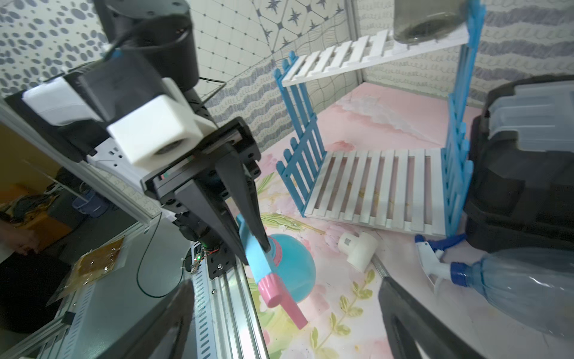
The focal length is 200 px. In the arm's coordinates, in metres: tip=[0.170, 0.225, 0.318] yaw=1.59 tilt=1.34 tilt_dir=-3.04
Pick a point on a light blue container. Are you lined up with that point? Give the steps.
Light blue container: at (291, 267)
Spot straight below the gripper: below the image
Error right in the image ≈ -0.023 m
Error up in the image ≈ 0.051 m
Image right, in the arm's axes = (cos(yaw), sin(yaw)) = (cos(1.59), sin(1.59)) = (-0.019, 1.000)
Image up, in the arm's axes = (-sin(yaw), cos(yaw)) = (-1.000, -0.019)
Move = error right × image right + error up × image up = -0.023 × (-0.019, 1.000) + 0.051 × (-1.000, -0.019) = (-0.051, -0.024) m
Goal = tip + move = (0.170, 0.225) + (-0.051, -0.024) = (0.119, 0.201) m
Length of the move = √((-0.051)² + (-0.024)²) = 0.056 m
Lined up (within 0.02 m)? 0.056 ≥ 0.02, so no
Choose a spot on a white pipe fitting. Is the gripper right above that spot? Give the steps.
White pipe fitting: at (357, 248)
Spot straight below the gripper: below the image
Error right in the image ≈ 0.044 m
Error up in the image ≈ 0.159 m
Image right, in the arm's axes = (cos(yaw), sin(yaw)) = (cos(1.59), sin(1.59)) = (-0.019, 1.000)
Image up, in the arm's axes = (-sin(yaw), cos(yaw)) = (-1.000, -0.019)
Move = error right × image right + error up × image up = 0.044 × (-0.019, 1.000) + 0.159 × (-1.000, -0.019) = (-0.160, 0.041) m
Goal = tip + move = (0.170, 0.225) + (-0.160, 0.041) = (0.010, 0.266) m
Length of the move = √((-0.160)² + 0.041²) = 0.165 m
Lined up (within 0.02 m)? 0.165 ≥ 0.02, so no
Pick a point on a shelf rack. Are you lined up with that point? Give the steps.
Shelf rack: at (372, 186)
Spot straight below the gripper: below the image
Error right in the image ≈ 0.113 m
Error up in the image ≈ 0.299 m
Image right, in the arm's axes = (cos(yaw), sin(yaw)) = (cos(1.59), sin(1.59)) = (-0.019, 1.000)
Image up, in the arm's axes = (-sin(yaw), cos(yaw)) = (-1.000, -0.019)
Move = error right × image right + error up × image up = 0.113 × (-0.019, 1.000) + 0.299 × (-1.000, -0.019) = (-0.301, 0.107) m
Goal = tip + move = (0.170, 0.225) + (-0.301, 0.107) = (-0.131, 0.332) m
Length of the move = √((-0.301)² + 0.107²) = 0.319 m
Lined up (within 0.02 m)? 0.319 ≥ 0.02, so no
